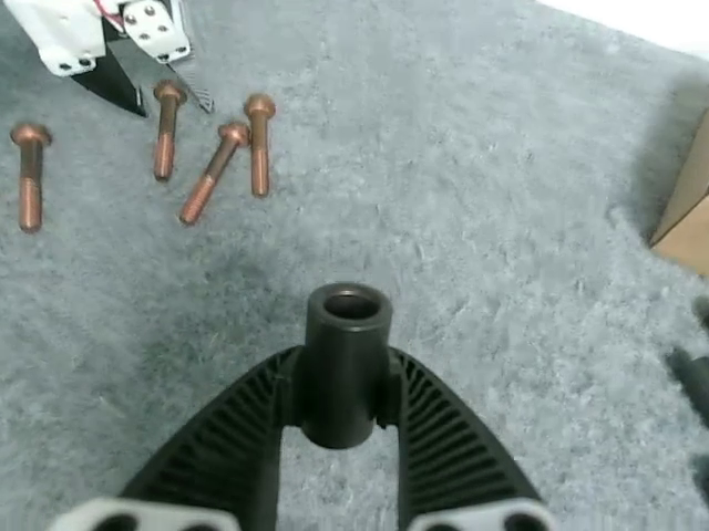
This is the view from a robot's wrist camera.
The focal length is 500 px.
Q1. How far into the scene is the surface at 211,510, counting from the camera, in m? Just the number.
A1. 0.075

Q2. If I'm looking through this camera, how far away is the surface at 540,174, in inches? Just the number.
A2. 12.7

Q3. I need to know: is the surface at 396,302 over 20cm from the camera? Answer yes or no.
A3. yes

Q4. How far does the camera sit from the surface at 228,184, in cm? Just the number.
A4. 30.0

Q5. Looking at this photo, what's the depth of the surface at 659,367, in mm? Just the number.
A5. 261

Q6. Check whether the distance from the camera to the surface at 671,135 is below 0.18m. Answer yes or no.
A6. no

